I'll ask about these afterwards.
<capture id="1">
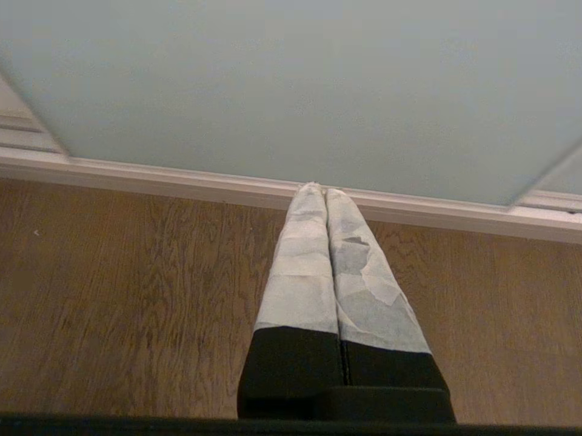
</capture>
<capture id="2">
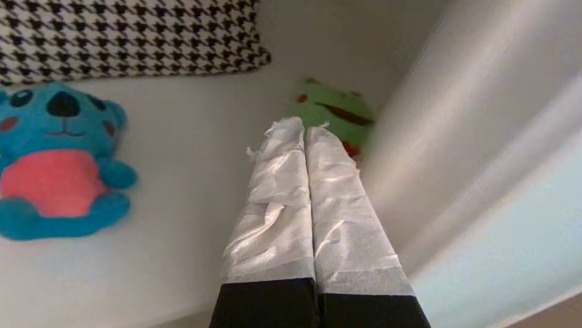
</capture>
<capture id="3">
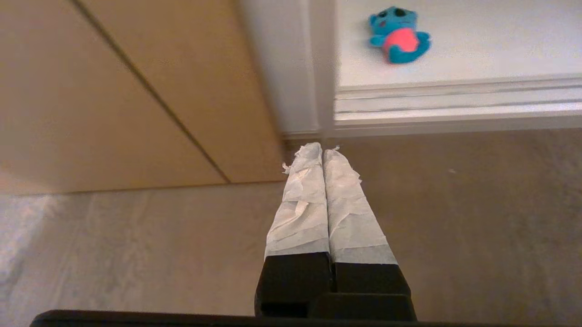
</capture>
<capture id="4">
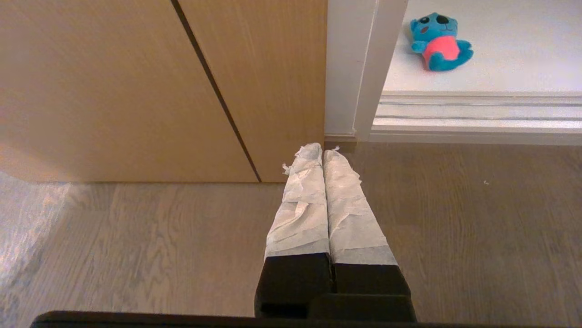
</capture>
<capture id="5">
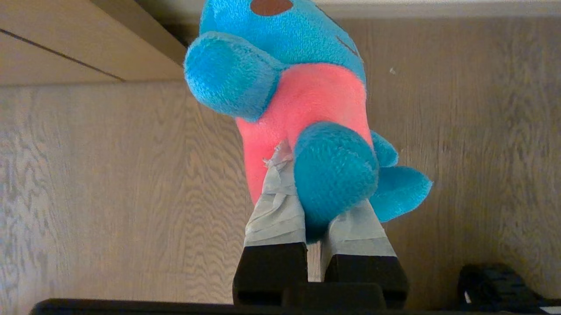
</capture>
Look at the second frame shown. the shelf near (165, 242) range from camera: 17 inches
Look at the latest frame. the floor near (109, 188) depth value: 24 inches
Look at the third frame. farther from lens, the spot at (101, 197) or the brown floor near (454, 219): The spot at (101, 197)
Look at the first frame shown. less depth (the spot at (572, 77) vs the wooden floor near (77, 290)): The spot at (572, 77)
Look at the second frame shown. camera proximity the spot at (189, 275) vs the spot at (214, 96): The spot at (189, 275)
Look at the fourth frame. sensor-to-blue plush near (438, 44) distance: 28 inches
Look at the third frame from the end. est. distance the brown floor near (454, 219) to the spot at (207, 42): 25 inches
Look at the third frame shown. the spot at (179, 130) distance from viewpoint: 20 inches
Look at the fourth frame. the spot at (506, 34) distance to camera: 31 inches
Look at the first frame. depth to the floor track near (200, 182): 28 inches
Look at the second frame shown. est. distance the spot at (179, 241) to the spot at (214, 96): 9 inches
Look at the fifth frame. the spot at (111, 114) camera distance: 24 inches
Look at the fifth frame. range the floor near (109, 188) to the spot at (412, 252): 26 inches
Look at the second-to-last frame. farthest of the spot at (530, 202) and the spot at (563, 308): The spot at (530, 202)
